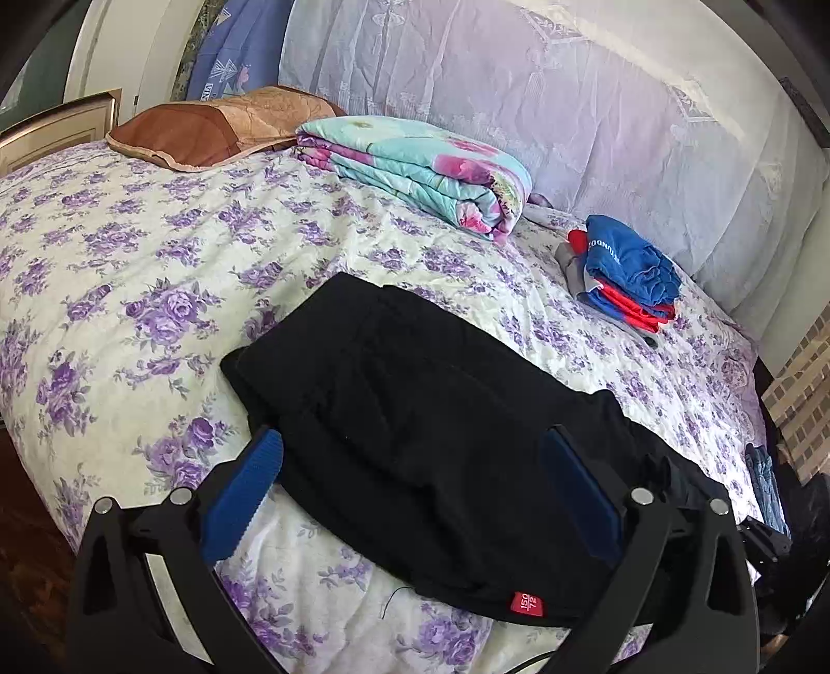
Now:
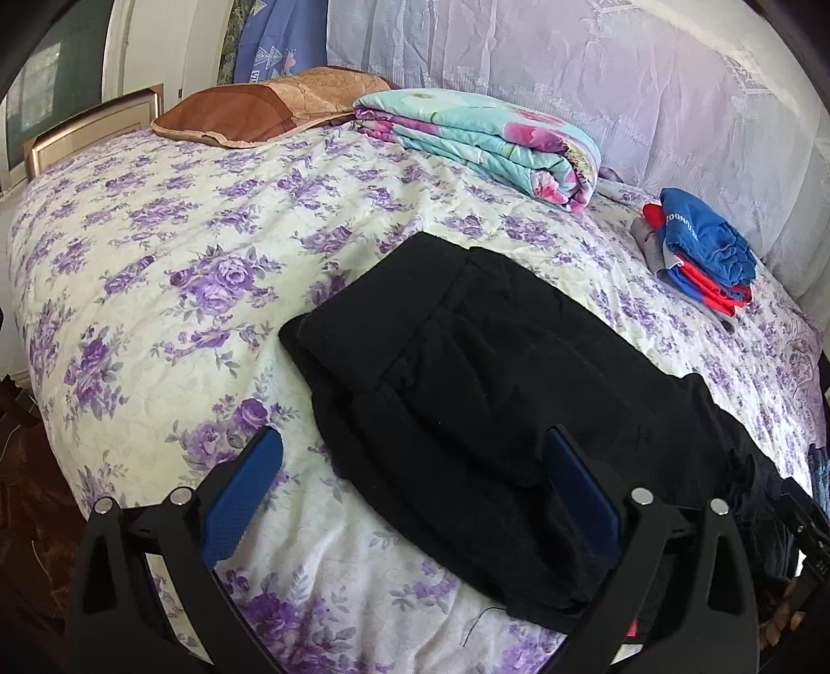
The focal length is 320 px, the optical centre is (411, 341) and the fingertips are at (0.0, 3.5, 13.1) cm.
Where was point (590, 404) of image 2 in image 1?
[481, 422]
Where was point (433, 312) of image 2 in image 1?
[346, 345]
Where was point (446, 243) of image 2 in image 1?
[361, 283]
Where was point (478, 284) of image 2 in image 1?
[387, 320]
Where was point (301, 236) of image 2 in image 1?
[238, 270]
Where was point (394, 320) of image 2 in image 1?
[312, 354]
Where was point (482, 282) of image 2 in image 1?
[390, 318]
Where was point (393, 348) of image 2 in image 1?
[312, 378]
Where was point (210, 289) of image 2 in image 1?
[161, 321]
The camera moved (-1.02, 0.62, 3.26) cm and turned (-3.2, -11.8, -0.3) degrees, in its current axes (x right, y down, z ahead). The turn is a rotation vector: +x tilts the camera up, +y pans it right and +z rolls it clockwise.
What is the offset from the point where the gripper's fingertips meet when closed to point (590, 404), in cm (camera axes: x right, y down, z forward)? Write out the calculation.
Same point in image 1: (481, 422)
Lens distortion: too large to triangulate
Depth by eye ≈ 13.6 cm
Right of the camera ≈ 8.7 cm
Down from the camera ≈ 3.1 cm
Offset = (right, down, depth) - fingertips = (8.7, 3.1, 13.6) - (0.0, 3.5, 13.1) = (8.7, -0.4, 0.5) cm
Would closing now pinch that exact spot? no
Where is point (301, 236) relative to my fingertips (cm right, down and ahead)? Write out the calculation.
Same point in image 1: (238, 270)
Lens distortion: large, but it mostly cancels out here
Without the rotation = (238, 270) rotated by (3.2, 11.8, 0.3) degrees = (314, 257)
Parallax in y = 257 - 236 = 21 px
Pixels from centre = 257 - 341 = -84 px
Depth = (focal length · move down - pixels from centre · move ahead) / parallax = (320 · 0.62 - (-84) · 3.26) / 21 = (198.4 - (-273.84)) / 21 = 472.24 / 21 = 22.5 cm
Right of the camera ≈ -8.4 cm
Down from the camera ≈ -8.1 cm
Offset = (right, down, depth) - fingertips = (-8.4, -8.1, 22.5) - (0.0, 3.5, 13.1) = (-8.4, -11.6, 9.4) cm
Would closing now pinch that exact spot? no
